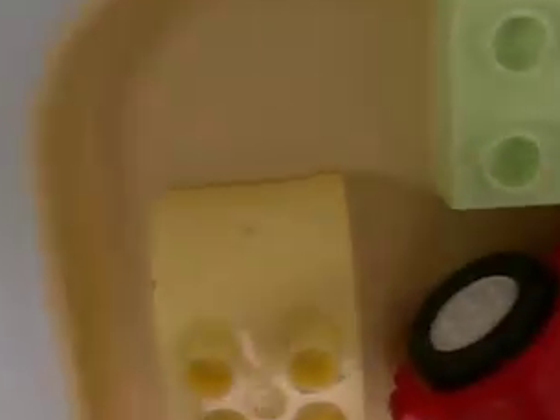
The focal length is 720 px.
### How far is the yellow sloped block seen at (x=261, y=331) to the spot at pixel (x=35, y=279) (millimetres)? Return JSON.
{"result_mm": 50}

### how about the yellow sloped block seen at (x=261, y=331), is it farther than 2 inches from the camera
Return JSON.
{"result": true}

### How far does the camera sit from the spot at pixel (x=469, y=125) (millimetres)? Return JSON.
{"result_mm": 103}

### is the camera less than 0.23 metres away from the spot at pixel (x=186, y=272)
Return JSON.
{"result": true}

